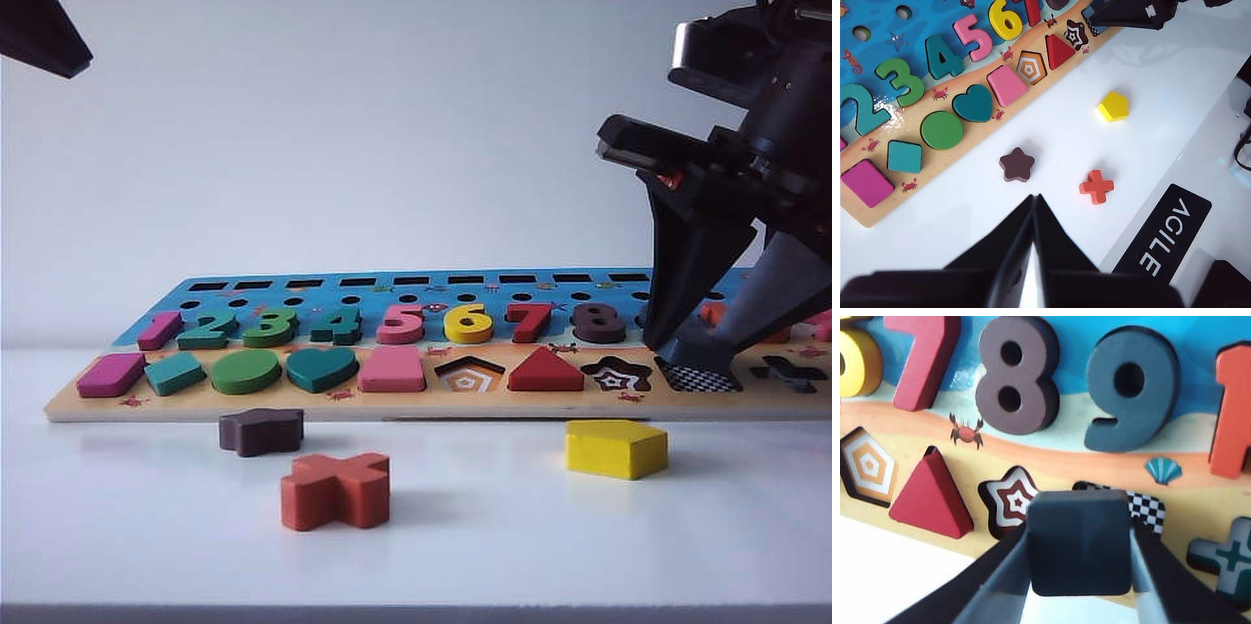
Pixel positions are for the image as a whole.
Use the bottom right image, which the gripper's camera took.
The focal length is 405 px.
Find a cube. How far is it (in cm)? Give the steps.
Pixel: (1080, 543)
Endpoints: (1077, 489), (1079, 596)
Apparent size = √((1079 − 1077)² + (596 − 489)²) = 107 px
True size ≈ 3.4 cm
Depth = focal length × true size ÷ apparent size = 405 × 3.4 ÷ 107 = 12.9 cm
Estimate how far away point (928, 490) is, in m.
0.16
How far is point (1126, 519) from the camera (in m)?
0.12
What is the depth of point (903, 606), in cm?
18.3
